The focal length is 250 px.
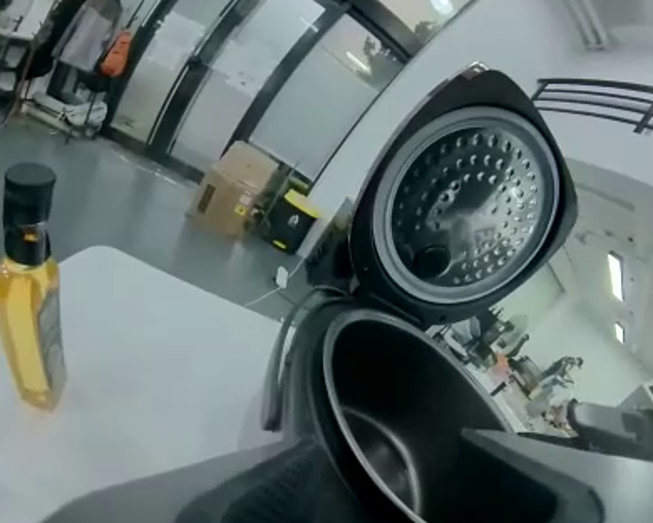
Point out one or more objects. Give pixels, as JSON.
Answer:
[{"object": "pot", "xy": [384, 460]}]

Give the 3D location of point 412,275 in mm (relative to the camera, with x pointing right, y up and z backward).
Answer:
(100, -15, -284)

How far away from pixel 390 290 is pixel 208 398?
0.867ft

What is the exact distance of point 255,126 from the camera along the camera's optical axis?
9.087 ft

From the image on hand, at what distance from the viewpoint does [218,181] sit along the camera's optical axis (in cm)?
215.7

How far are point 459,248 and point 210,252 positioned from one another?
2.04 metres

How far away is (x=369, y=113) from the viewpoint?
2.65m

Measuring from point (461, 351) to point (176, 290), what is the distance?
3.69 m

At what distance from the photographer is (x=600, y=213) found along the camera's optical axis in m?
1.81

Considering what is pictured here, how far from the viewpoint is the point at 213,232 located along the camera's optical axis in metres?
2.29

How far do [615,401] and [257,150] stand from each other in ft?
23.53

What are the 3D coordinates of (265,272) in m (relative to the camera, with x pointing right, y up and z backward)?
(-0.524, -0.086, -2.215)

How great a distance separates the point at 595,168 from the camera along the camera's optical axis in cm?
126.3

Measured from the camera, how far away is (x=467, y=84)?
0.596ft

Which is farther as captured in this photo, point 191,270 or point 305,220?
point 305,220

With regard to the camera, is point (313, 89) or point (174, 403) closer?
point (174, 403)

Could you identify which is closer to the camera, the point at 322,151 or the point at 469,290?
the point at 469,290

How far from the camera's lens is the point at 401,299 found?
0.28m
